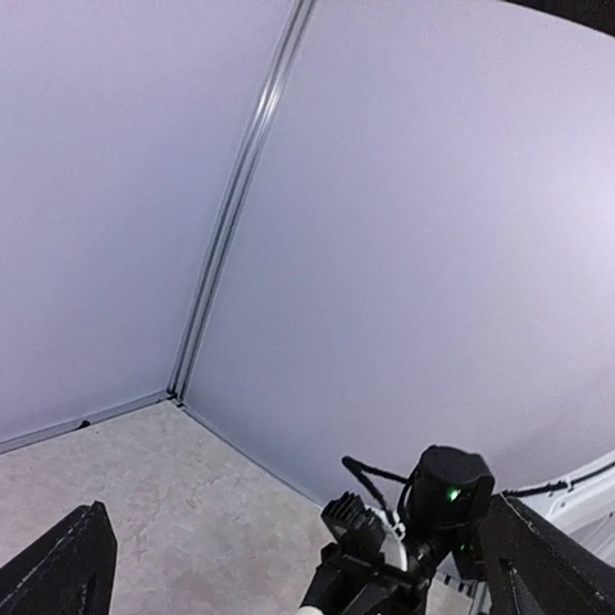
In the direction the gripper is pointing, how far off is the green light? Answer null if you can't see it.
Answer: 17.5 centimeters forward.
